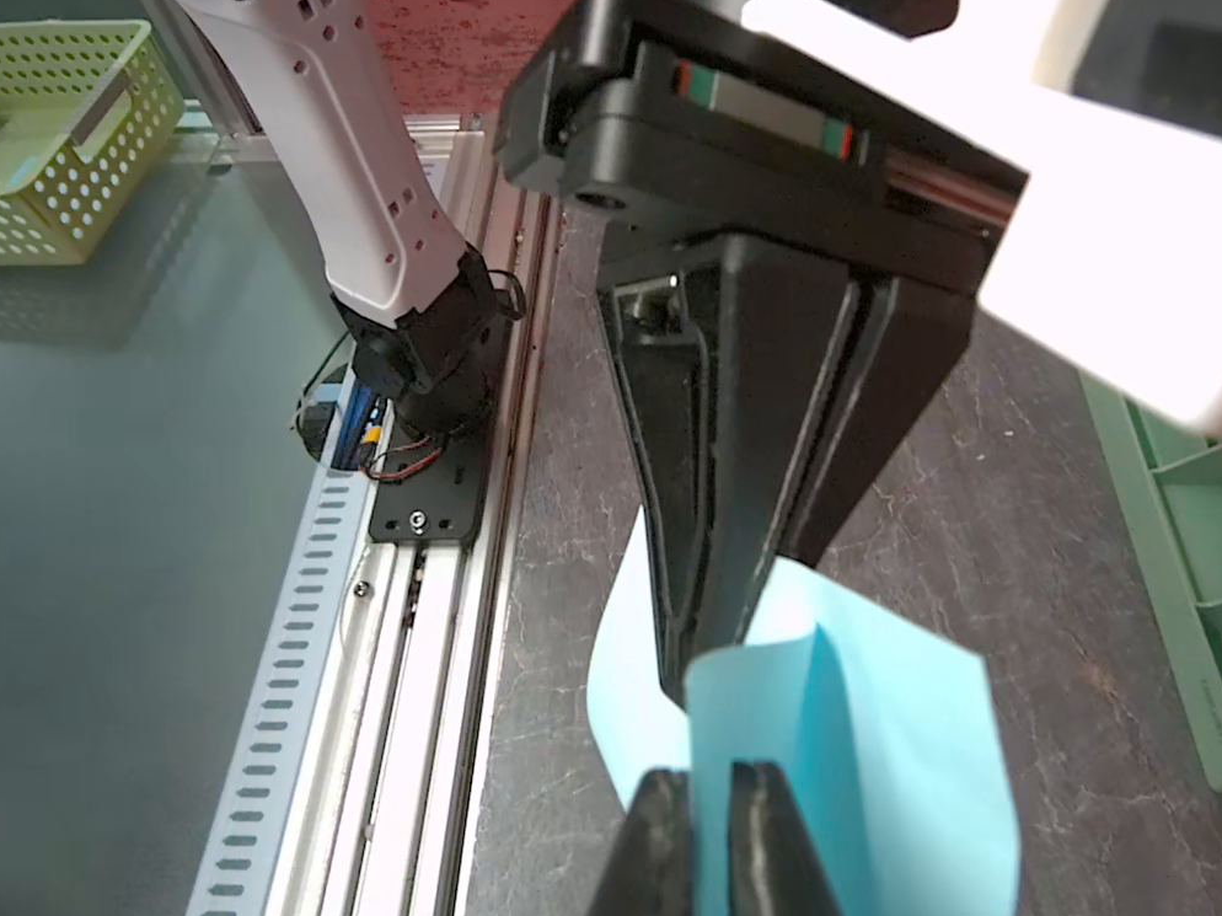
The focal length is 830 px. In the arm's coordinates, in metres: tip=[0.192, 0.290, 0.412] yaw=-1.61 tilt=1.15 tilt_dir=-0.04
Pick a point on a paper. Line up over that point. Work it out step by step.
Paper: at (888, 772)
Going straight down, the gripper lands at: (705, 815)
Error right in the image ~ 0.023 m
Error up in the image ~ 0.006 m
Image right, in the arm's axes = (cos(yaw), sin(yaw)) = (cos(-1.61), sin(-1.61)) = (-0.039, -0.999)
Image up, in the arm's axes = (-sin(yaw), cos(yaw)) = (0.999, -0.039)
Move = error right * image right + error up * image up = 0.023 * (-0.039, -0.999) + 0.006 * (0.999, -0.039) = (0.005, -0.023) m
Goal = tip + move = (0.192, 0.290) + (0.005, -0.023) = (0.197, 0.267) m
Distance to move = sqrt(0.005**2 + (-0.023)**2) = 0.024 m
Lined up before the move (within 0.02 m)? 0.024 >= 0.02, so no
